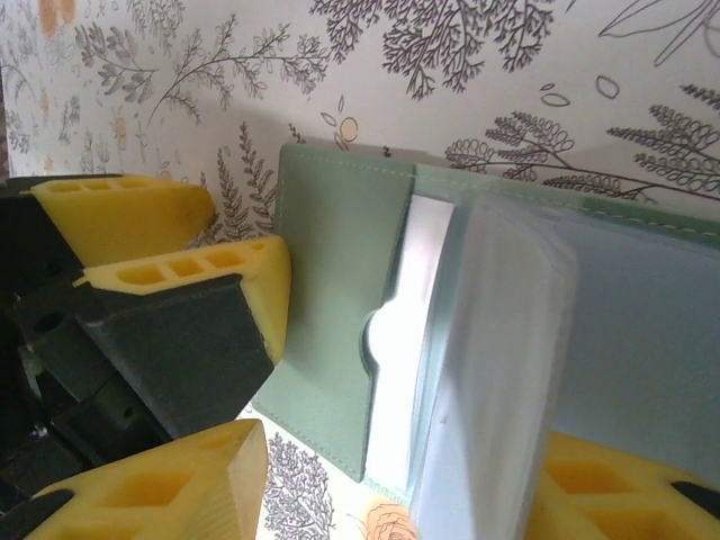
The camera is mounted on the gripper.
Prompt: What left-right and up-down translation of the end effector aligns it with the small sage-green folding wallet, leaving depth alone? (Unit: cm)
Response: 5.5 centimetres right / 1.6 centimetres up.

